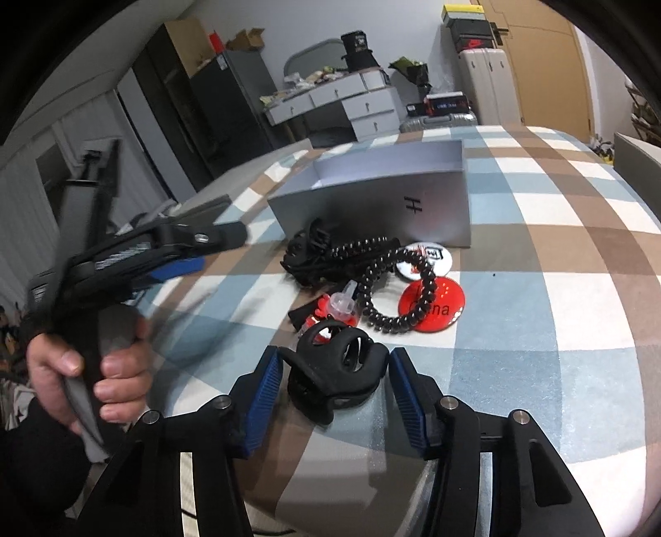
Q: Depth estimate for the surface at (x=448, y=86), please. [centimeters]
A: Depth: 117.2 centimeters.
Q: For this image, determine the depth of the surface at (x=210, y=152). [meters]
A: Its depth is about 2.083 meters.
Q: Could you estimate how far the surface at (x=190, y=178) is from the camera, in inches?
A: Close to 93.6 inches.
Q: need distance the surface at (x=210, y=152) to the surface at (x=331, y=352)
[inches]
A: It comes to 107.5 inches.
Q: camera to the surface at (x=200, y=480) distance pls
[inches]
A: 1.6 inches.
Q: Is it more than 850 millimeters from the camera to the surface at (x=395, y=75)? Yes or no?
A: Yes
